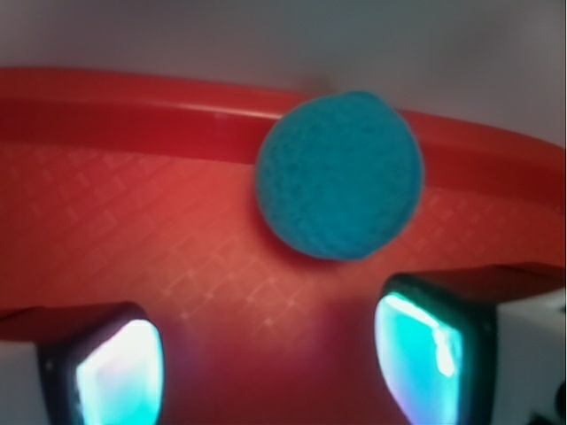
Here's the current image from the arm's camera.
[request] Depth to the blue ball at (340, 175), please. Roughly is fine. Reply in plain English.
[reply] It's about 6 cm away.
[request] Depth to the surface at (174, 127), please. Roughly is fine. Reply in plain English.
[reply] It's about 8 cm away.
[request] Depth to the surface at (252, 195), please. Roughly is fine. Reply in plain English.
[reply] It's about 9 cm away.
